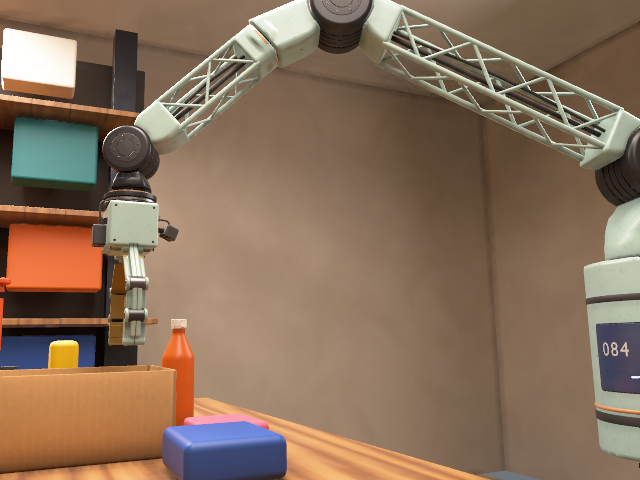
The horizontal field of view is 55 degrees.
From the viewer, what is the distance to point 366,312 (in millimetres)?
3854

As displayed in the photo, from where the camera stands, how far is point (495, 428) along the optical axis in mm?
4142

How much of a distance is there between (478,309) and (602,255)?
983mm

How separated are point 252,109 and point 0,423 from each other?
3085mm

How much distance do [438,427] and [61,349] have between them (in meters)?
3.216

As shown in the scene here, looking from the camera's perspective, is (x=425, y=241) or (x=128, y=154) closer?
(x=128, y=154)

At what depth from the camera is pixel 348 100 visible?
4.045 metres

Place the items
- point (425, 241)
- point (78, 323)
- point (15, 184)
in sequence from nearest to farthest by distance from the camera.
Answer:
point (78, 323) < point (15, 184) < point (425, 241)

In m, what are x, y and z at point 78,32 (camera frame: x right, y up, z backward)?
(-1.331, 1.144, -3.353)

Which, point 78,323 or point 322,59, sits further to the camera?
point 322,59

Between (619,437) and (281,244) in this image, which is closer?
(619,437)

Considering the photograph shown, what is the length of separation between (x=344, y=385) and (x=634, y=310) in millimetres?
2815

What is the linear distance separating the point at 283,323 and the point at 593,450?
1928mm

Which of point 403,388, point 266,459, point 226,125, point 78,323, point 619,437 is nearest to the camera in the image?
point 266,459

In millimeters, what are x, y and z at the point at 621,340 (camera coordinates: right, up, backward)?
(517, -172, -1042)

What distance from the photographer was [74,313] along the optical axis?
2641mm

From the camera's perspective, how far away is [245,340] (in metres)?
3.487

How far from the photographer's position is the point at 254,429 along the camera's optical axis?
2.660 feet

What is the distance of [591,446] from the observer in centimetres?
350.7

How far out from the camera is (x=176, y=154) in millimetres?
3483

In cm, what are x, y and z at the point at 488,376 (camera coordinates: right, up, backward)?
(115.9, -93.9, -418.5)

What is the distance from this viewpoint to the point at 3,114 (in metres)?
2.463

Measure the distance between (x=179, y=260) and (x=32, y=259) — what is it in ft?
3.481
